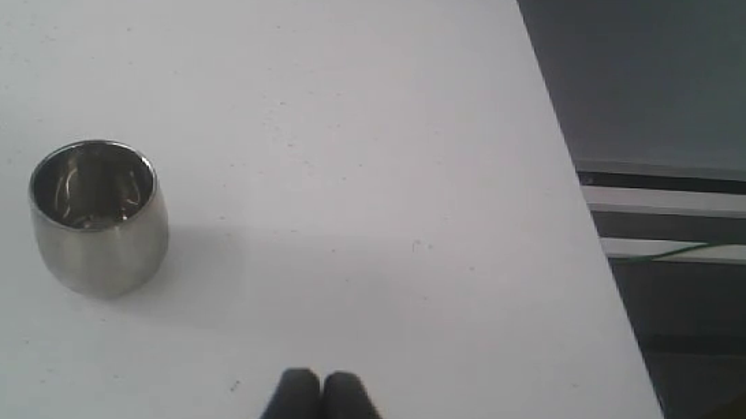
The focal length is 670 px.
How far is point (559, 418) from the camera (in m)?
0.403
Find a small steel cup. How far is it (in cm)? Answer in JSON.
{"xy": [92, 261], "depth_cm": 37.3}
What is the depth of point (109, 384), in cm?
38.6
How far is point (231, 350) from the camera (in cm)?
40.6
